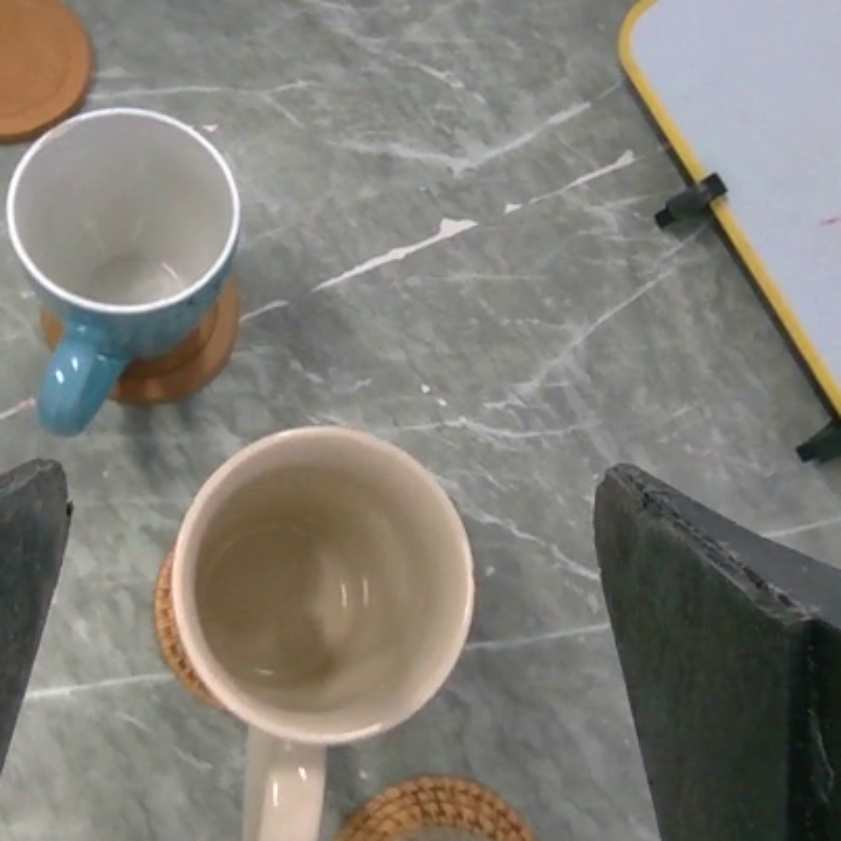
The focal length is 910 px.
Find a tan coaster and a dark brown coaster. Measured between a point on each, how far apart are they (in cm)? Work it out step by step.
Tan coaster: at (430, 802), depth ≈ 39.3 cm
Dark brown coaster: at (167, 376), depth ≈ 41.8 cm
Gap across the image ≈ 22.0 cm
Depth gap = 41.8 − 39.3 = 2.5 cm
Total distance = √(gap across the image² + depth gap²) = √(22.0² + 2.5²) = 22.1 cm
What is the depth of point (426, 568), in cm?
30.8
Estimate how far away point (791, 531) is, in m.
0.477
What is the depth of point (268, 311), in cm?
44.6
